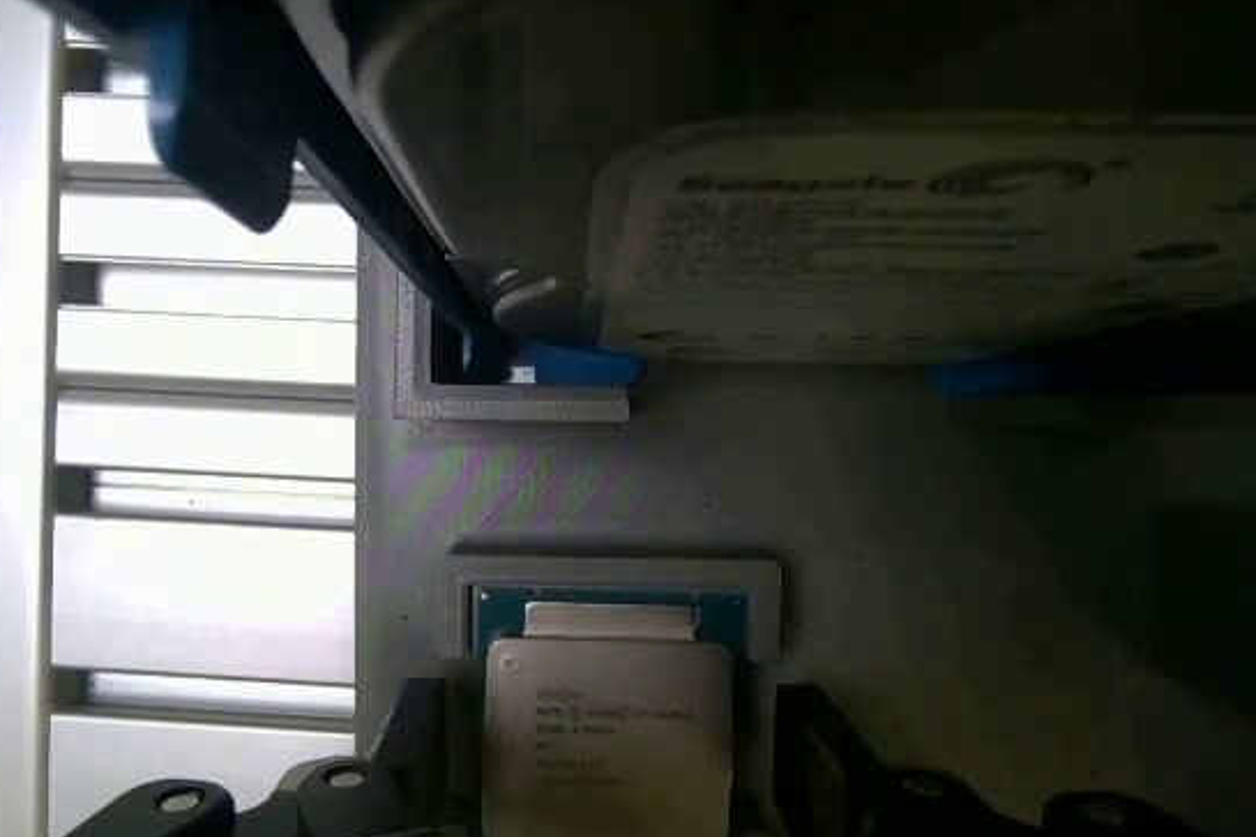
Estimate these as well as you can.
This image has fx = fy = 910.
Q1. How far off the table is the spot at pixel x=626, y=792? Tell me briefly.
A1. The spot at pixel x=626, y=792 is 1.8 centimeters above the table.

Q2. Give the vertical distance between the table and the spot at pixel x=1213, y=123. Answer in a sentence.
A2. Measured up from the table, the spot at pixel x=1213, y=123 is at 12.3 centimeters.

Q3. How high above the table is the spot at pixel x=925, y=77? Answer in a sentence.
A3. Relative to the table, the height of the spot at pixel x=925, y=77 is 12.8 centimeters.

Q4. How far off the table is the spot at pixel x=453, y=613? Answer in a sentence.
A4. Relative to the table, the height of the spot at pixel x=453, y=613 is 1.5 centimeters.

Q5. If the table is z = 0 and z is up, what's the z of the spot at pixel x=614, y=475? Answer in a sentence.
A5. Relative to the table, the height of the spot at pixel x=614, y=475 is 0.0 centimeters.

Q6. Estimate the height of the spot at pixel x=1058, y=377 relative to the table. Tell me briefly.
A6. The spot at pixel x=1058, y=377 is 2.3 centimeters above the table.

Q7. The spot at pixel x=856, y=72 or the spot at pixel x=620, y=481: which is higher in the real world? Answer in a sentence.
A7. Of the spot at pixel x=856, y=72 and the spot at pixel x=620, y=481, the spot at pixel x=856, y=72 is higher.

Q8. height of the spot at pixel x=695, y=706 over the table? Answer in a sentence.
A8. Relative to the table, the height of the spot at pixel x=695, y=706 is 1.7 centimeters.

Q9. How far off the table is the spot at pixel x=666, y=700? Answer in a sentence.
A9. Measured up from the table, the spot at pixel x=666, y=700 is at 1.7 centimeters.

